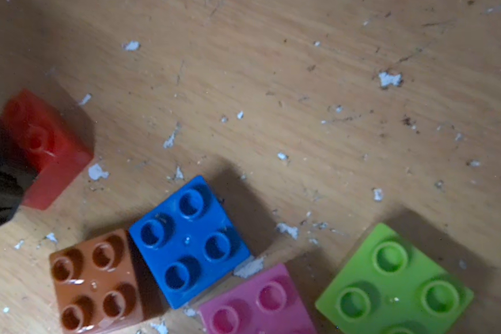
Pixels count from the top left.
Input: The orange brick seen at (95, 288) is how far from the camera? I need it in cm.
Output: 13.5
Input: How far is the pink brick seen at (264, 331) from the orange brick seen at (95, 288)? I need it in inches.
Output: 2.3
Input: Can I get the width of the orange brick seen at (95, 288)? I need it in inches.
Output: 1.2
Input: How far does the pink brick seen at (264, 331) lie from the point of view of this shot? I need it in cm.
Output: 12.1
